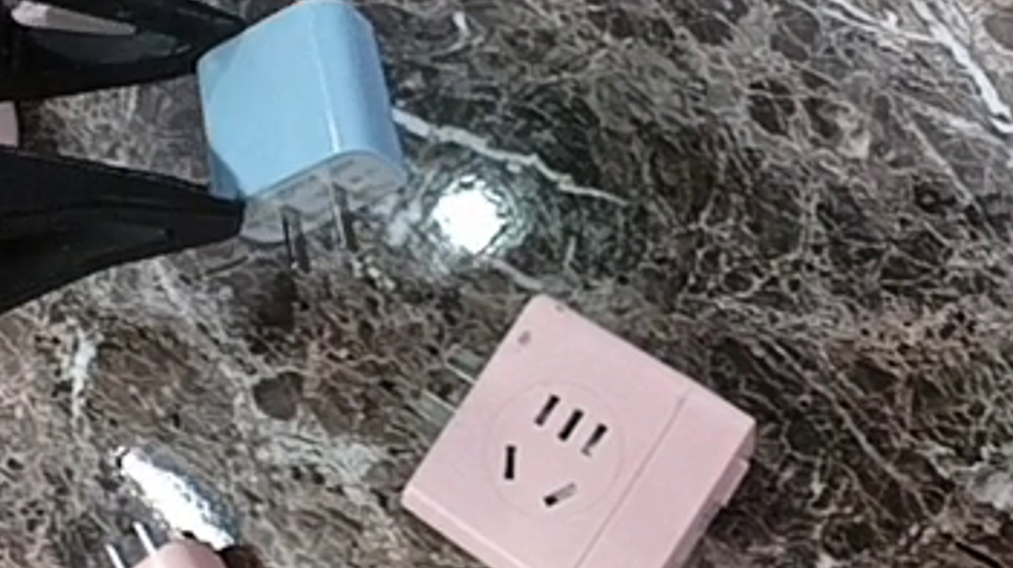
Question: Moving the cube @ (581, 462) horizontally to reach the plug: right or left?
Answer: left

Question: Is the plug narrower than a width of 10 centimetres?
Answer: Yep

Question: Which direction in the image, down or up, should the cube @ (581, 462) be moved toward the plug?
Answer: up

